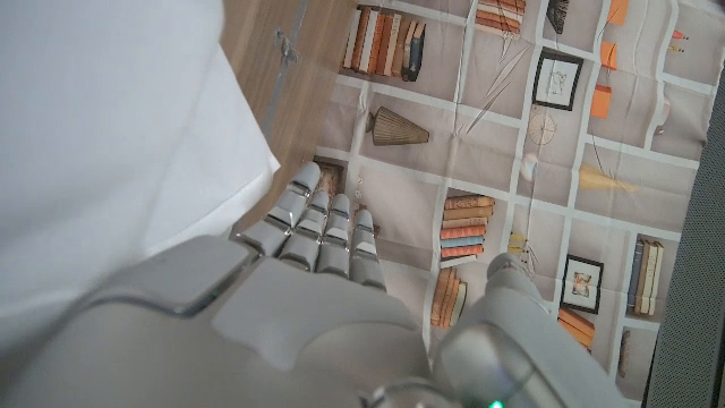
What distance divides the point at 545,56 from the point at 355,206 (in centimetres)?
51.9

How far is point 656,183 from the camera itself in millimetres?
578

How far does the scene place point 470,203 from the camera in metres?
0.55

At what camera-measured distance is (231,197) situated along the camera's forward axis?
0.15 m

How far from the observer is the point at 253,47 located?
0.19 meters

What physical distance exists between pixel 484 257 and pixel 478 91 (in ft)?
1.10

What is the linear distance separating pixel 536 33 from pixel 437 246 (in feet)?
1.59

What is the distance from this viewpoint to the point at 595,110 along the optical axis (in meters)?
0.56

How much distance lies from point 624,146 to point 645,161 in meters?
0.06

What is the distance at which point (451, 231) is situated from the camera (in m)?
0.55

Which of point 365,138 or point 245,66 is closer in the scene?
point 245,66

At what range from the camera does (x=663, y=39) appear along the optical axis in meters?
0.57

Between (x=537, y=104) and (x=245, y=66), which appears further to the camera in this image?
(x=537, y=104)

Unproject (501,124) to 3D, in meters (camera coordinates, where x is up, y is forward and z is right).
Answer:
(0.179, 0.550, 0.293)

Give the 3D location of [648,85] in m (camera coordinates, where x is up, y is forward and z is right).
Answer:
(0.266, 0.570, 0.637)

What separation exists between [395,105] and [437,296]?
0.39 m

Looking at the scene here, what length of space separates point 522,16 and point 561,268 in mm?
520

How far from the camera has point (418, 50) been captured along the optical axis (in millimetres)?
538

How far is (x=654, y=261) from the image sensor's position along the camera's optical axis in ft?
1.91

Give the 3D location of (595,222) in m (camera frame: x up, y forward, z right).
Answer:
(-0.021, 0.568, 0.515)

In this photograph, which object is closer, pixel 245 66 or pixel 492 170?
pixel 245 66
